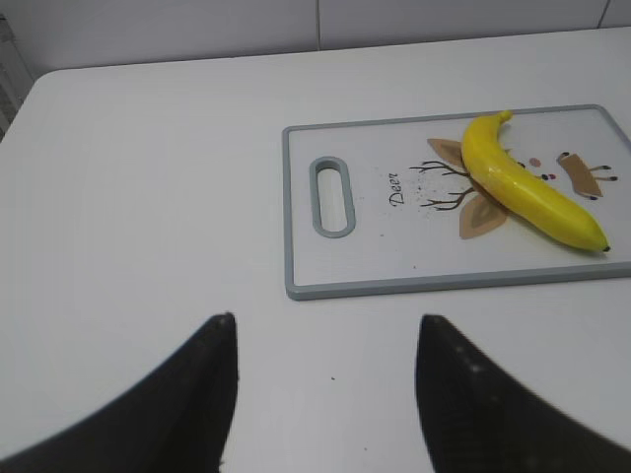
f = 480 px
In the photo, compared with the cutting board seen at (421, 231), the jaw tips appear lower.
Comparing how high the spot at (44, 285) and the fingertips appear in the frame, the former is higher.
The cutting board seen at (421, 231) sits 13.4 inches from the gripper's fingertips.
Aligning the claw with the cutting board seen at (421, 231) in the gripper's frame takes 3.6 inches right and 3.6 inches down.
